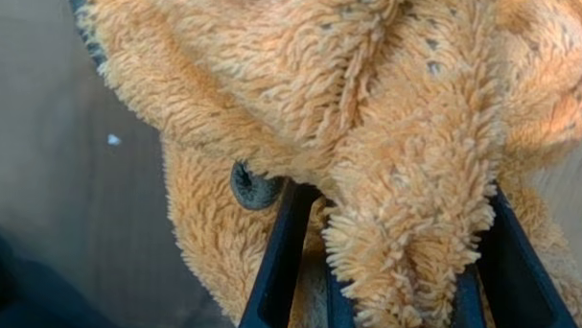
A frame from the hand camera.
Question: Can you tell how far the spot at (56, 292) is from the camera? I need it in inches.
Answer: 20.4 in or so.

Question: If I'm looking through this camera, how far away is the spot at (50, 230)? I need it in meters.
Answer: The spot at (50, 230) sits about 0.492 m away.

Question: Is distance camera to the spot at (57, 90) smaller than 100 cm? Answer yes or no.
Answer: yes

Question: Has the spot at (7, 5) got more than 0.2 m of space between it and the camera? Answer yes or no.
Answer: yes

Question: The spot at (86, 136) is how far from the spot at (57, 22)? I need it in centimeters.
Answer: About 8.1 cm, straight-line.

